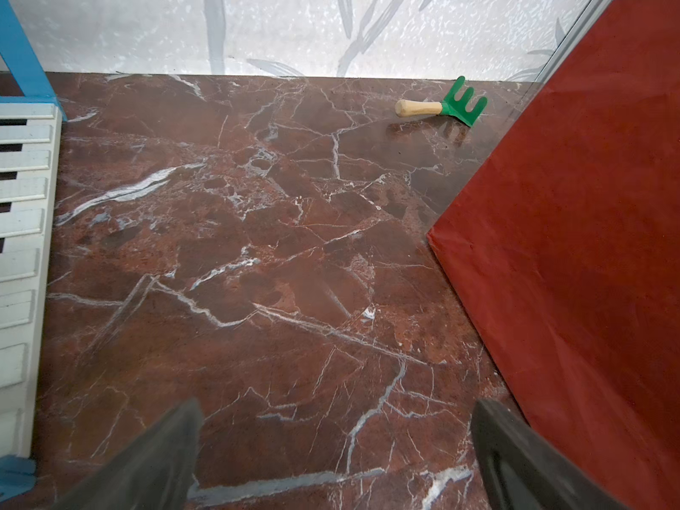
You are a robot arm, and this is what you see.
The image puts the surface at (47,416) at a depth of 15.1 cm.
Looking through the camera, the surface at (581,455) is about 19.1 cm away.
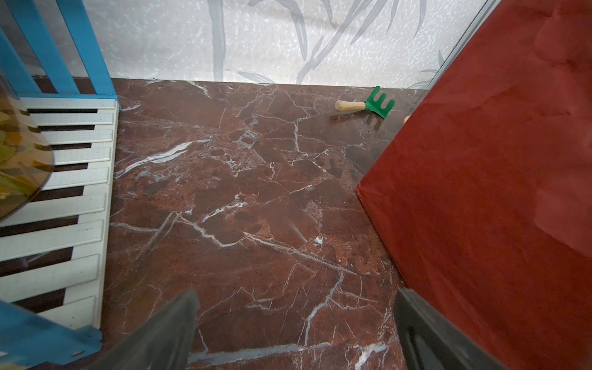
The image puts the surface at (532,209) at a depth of 15.3 cm.
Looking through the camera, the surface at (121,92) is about 32.7 cm away.
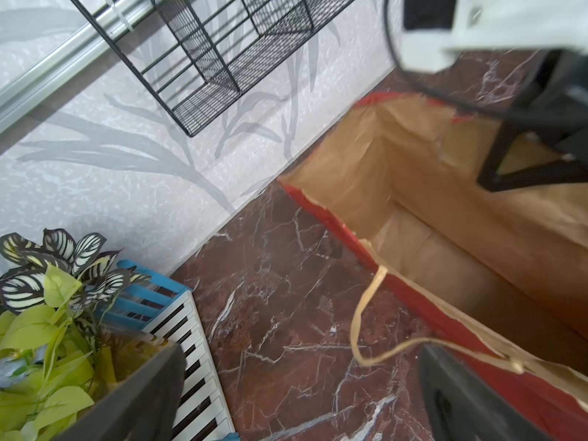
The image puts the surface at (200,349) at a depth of 46.3 cm.
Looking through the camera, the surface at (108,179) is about 47.1 cm away.
